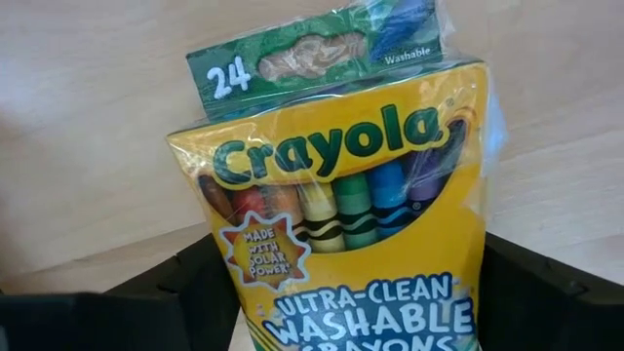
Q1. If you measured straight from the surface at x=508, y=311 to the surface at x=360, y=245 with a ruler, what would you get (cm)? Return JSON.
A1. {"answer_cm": 3.5}

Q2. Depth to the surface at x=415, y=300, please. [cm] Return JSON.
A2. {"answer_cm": 7.6}

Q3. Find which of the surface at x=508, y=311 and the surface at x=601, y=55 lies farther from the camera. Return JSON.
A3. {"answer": "surface at x=601, y=55"}

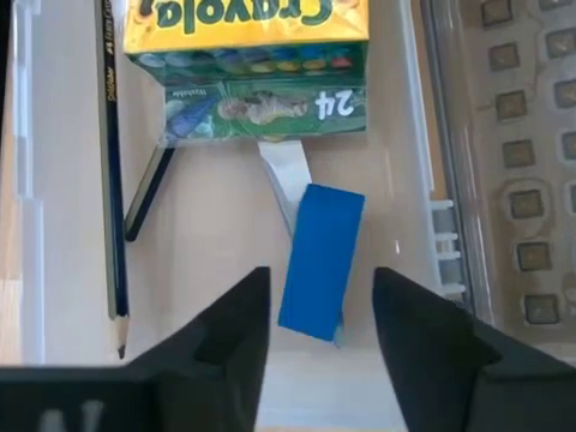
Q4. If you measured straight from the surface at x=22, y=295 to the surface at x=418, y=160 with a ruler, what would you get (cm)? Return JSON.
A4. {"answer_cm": 18.1}

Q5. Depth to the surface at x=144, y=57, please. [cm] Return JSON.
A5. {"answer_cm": 11.5}

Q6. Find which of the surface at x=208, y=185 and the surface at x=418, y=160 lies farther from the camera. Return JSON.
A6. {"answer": "surface at x=208, y=185"}

